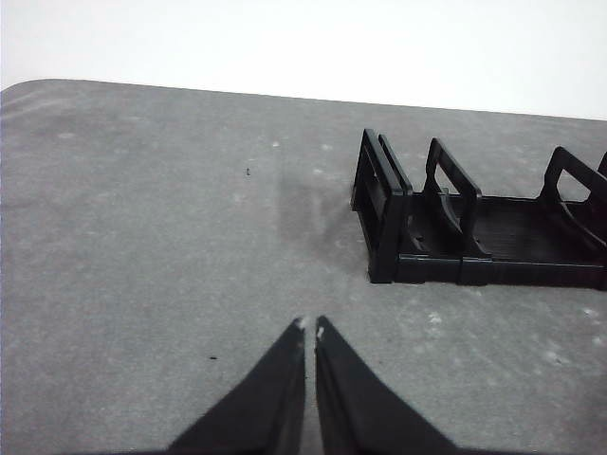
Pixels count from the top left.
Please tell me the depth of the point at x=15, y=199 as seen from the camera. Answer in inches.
14.8 inches
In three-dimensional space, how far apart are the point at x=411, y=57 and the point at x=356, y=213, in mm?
394 millimeters
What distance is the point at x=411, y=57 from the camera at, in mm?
686 millimeters
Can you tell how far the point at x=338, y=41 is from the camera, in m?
0.666 meters
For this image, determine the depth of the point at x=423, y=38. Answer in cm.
67.1 centimeters
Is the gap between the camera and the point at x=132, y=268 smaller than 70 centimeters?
yes
